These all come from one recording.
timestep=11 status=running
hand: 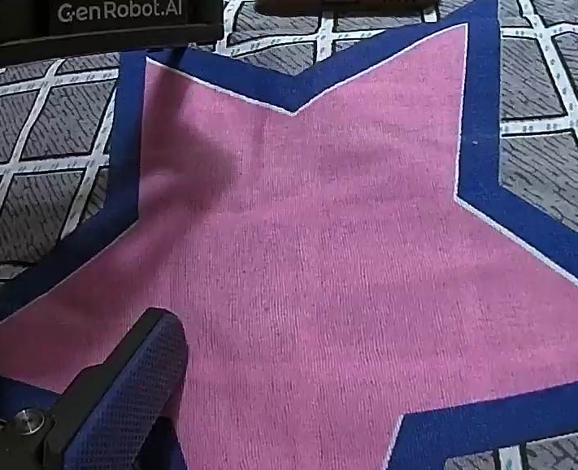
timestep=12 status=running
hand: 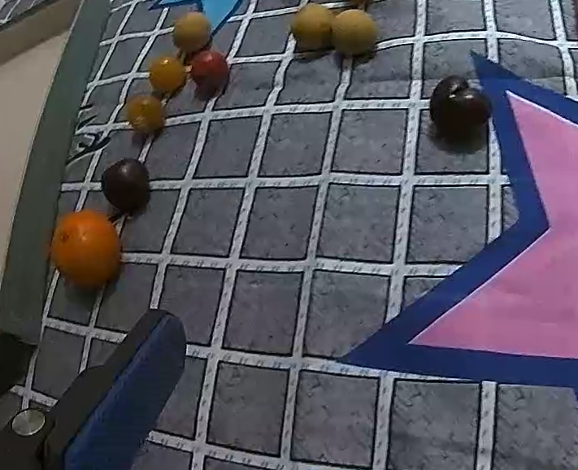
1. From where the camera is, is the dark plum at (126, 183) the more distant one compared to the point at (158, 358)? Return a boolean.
True
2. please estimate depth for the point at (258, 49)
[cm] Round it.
Around 29 centimetres
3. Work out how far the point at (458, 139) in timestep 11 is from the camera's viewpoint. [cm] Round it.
Around 14 centimetres
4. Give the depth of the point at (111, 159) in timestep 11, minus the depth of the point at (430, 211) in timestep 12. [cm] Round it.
-5 centimetres
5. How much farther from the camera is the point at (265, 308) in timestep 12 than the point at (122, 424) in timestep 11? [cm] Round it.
13 centimetres
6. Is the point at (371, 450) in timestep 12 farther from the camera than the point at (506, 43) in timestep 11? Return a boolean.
True
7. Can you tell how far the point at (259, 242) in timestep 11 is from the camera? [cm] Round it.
Around 13 centimetres
